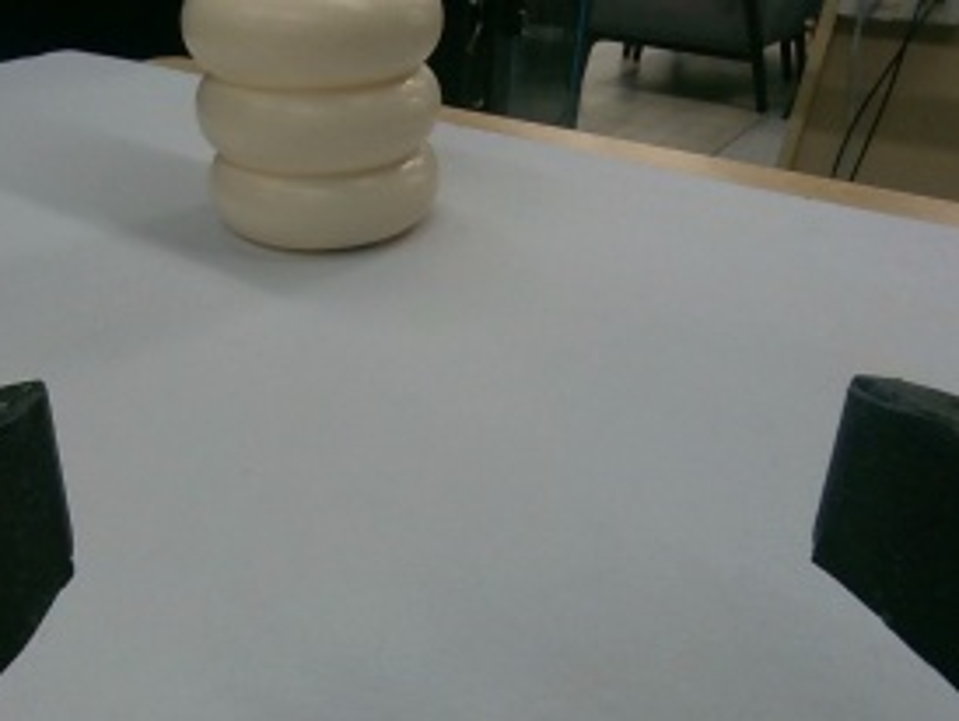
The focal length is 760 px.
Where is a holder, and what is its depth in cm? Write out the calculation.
Position in the image: (316, 117)
Edge pixels: (201, 126), (432, 126)
Apparent size = 432 - 201 = 231 px
Physical size: about 9.4 cm
Depth = focal length * physical size / apparent size = 760 * 9.4 / 231 = 30.9 cm
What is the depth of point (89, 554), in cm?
18.8
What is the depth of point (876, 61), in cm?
123.8
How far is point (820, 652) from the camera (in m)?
0.161
